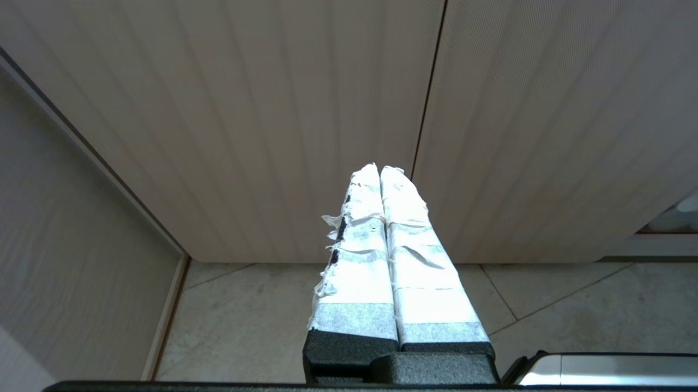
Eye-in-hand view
What is the true 3D distance from point (177,243) to point (230,151) in centimeters?
Answer:
35.8 cm
Give me the range from the camera to point (177,243). (in centimeters)
Answer:
71.5 cm
quick q: point (399,129) farther from cam than point (439,72)? (Y/N)
Answer:
Y
what is distance of point (654,279) to the camera
(in centimeters)
Answer:
73.9 cm
quick q: point (616,122) under 70 cm from the cam? (Y/N)
Answer:
Y
What depth does the camera see point (230,151) at in centimeters?
Answer:
45.6 cm
Point (616,122) from point (439,72), distance in centimeters?
Answer:
22.5 cm
